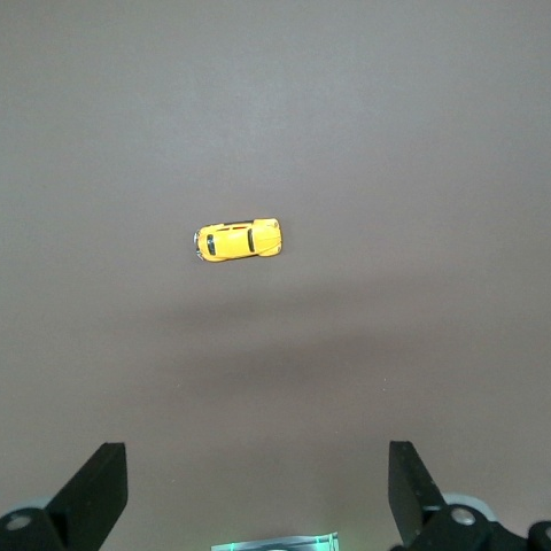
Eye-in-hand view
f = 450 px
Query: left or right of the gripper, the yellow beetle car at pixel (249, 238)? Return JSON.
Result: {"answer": "left"}
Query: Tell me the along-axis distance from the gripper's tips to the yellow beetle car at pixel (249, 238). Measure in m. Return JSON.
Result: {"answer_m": 0.402}
